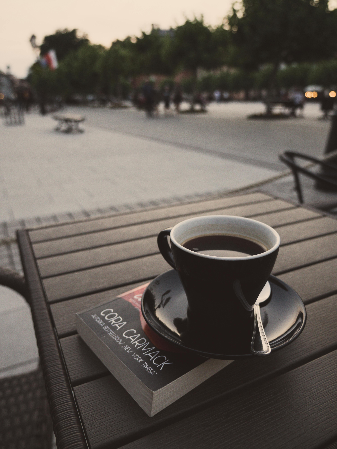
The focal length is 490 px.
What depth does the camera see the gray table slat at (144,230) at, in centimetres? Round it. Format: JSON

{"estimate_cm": 74}

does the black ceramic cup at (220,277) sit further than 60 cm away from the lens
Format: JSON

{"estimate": false}

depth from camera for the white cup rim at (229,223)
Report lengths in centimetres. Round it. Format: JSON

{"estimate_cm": 46}

